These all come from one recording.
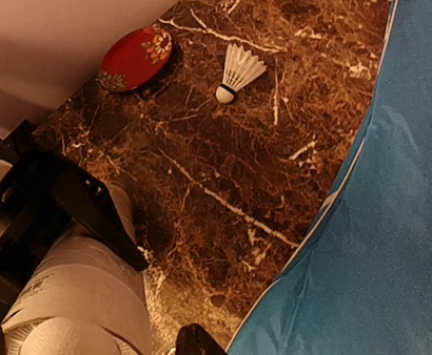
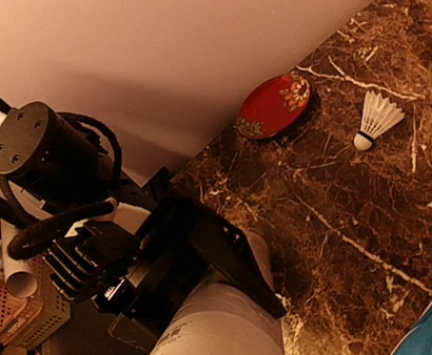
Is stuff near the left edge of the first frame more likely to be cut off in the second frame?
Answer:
no
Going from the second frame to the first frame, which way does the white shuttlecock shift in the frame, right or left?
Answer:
left
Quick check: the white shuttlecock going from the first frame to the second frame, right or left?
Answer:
right
